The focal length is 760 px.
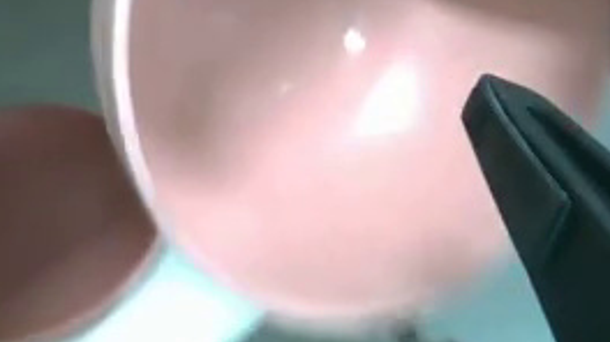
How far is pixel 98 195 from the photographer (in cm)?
38.7

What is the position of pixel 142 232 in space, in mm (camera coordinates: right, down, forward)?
(-82, 31, 379)

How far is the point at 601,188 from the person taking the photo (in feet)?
0.375

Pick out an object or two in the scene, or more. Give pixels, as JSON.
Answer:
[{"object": "bowl", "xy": [326, 123]}]

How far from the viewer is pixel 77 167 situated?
39.5cm

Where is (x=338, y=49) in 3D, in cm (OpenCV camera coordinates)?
(1.0, -3.9, 25.4)

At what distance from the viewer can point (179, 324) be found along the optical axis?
1.194 ft

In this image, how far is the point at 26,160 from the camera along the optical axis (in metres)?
0.392

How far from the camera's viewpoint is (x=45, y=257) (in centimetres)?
35.9

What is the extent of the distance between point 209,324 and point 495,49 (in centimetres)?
19.1

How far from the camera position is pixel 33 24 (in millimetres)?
533

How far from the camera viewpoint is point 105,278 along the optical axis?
14.14 inches
